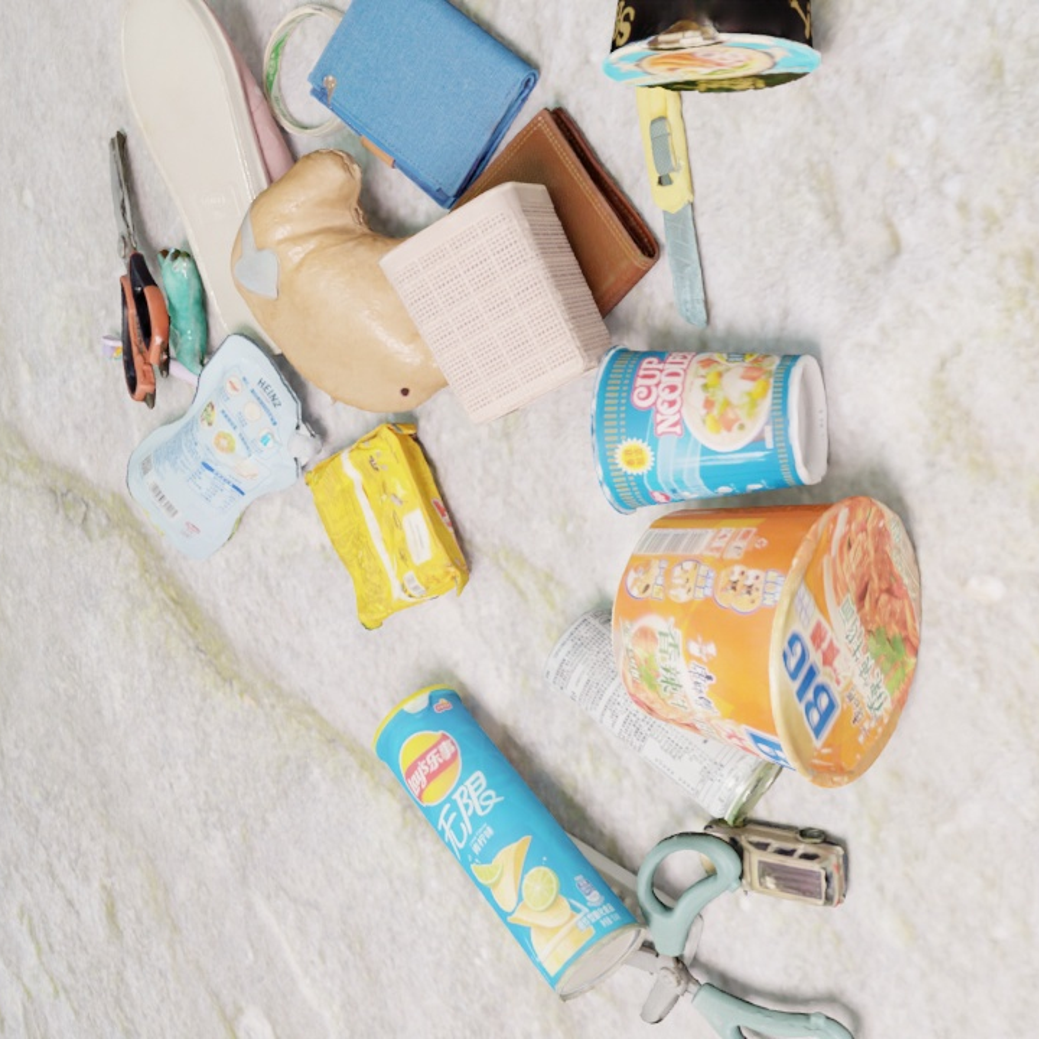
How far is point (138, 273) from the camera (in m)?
1.01
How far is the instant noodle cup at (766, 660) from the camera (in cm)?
71.2
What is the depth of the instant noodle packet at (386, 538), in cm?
91.9
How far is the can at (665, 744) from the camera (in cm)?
80.2
